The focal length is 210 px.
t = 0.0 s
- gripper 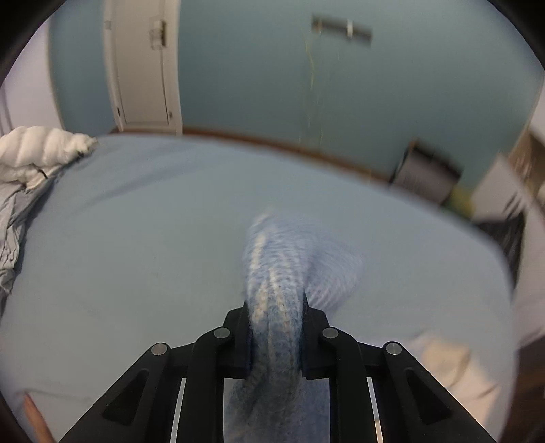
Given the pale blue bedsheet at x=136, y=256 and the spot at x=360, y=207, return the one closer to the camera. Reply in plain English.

The nearer one is the pale blue bedsheet at x=136, y=256.

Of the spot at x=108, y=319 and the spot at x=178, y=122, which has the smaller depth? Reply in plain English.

The closer one is the spot at x=108, y=319.

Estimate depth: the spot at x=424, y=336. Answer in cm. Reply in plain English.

Around 31.2 cm.

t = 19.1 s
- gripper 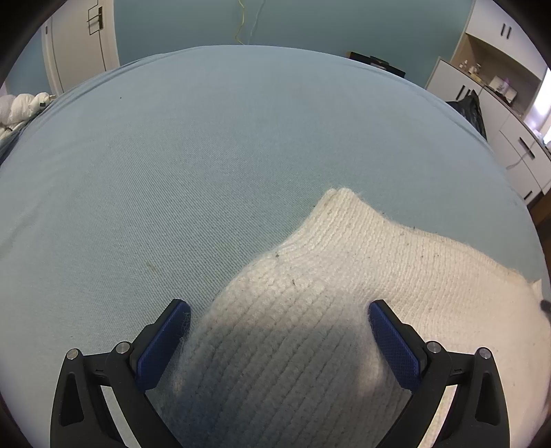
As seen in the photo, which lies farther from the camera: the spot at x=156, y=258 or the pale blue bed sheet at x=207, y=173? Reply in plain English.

The pale blue bed sheet at x=207, y=173, I'd say.

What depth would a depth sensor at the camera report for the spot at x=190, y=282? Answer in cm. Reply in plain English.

That's 11.2 cm.

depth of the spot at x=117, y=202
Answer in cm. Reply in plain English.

Its depth is about 12.9 cm.

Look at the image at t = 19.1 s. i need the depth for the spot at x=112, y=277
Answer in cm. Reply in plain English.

10.3 cm from the camera.

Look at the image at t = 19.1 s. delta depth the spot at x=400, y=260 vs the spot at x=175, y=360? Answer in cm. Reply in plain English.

The spot at x=400, y=260 is farther by 4.3 cm.

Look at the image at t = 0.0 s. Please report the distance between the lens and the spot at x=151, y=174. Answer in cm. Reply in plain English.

Looks like 46.1 cm.

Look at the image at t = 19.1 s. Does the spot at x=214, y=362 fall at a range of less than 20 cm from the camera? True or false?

true

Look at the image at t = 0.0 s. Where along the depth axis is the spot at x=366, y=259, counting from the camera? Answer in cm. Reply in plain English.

40.3 cm from the camera.

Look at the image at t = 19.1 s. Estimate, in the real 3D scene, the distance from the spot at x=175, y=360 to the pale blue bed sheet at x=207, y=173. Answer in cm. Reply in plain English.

Around 12.8 cm, point to point.

